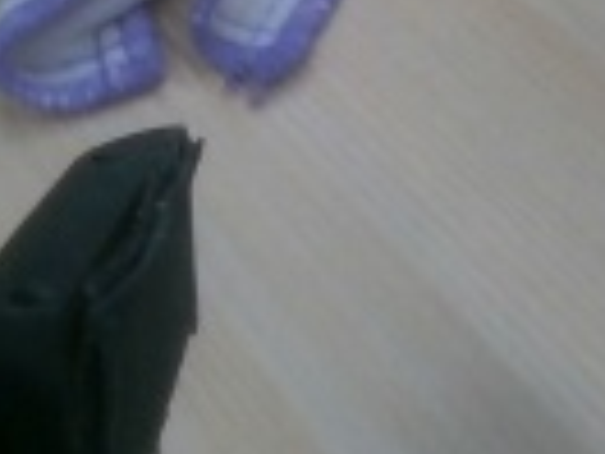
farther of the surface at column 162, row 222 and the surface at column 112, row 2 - The surface at column 112, row 2
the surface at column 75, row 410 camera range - 7.1 cm
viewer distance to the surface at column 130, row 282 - 7.7 cm
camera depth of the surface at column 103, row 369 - 7.3 cm
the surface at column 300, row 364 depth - 15.5 cm
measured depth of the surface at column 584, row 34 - 17.9 cm
